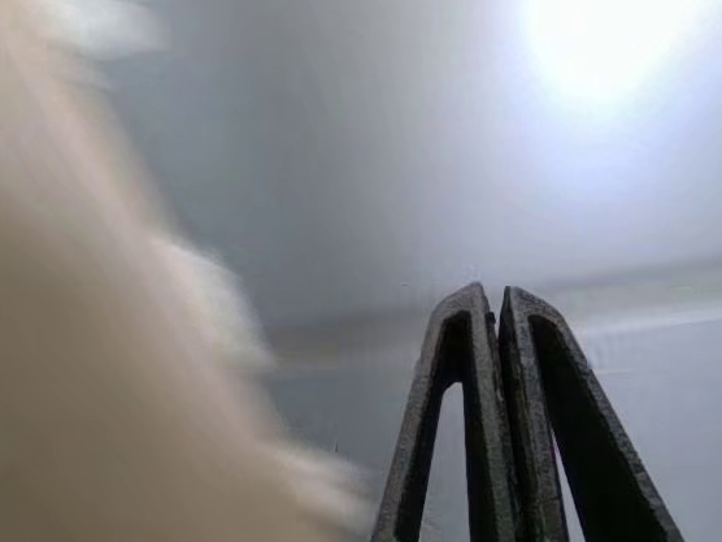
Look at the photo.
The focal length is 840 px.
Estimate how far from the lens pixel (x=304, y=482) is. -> 687 millimetres
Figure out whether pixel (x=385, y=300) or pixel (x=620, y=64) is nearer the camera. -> Pixel (x=620, y=64)
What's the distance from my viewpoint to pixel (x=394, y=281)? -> 526 millimetres
